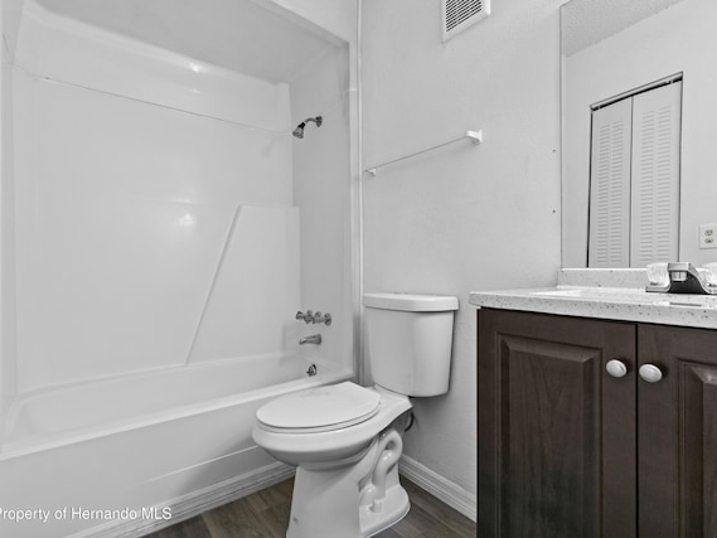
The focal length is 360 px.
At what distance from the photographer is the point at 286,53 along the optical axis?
2.14 meters

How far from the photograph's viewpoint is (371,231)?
6.21 ft

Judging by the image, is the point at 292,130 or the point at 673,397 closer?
the point at 673,397

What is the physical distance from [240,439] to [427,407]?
32.1 inches

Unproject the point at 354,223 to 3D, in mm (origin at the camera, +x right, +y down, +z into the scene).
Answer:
(-25, -247, 1949)

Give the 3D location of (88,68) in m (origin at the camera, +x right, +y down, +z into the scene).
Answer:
(-1.42, -1.05, 1.83)

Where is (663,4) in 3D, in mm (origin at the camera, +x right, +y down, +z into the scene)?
(807, -702, 984)

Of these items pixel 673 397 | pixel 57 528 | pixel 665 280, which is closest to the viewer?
pixel 673 397

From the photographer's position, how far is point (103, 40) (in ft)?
6.17

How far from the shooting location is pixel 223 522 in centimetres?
134

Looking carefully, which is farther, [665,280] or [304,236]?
[304,236]

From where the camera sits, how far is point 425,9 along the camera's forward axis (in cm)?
158

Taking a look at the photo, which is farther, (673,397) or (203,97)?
(203,97)

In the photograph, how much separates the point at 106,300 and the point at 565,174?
85.9 inches

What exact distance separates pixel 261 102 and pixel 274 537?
2424 millimetres

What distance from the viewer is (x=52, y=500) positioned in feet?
3.65

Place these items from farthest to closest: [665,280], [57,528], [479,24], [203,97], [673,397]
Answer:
[203,97], [479,24], [57,528], [665,280], [673,397]

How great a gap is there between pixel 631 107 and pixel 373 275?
1196mm

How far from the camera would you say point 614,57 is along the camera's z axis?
3.52 feet

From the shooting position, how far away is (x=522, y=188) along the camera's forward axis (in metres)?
1.25

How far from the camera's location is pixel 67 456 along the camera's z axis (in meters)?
1.13

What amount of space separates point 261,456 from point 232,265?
3.86 ft

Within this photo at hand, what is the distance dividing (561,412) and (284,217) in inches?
82.0
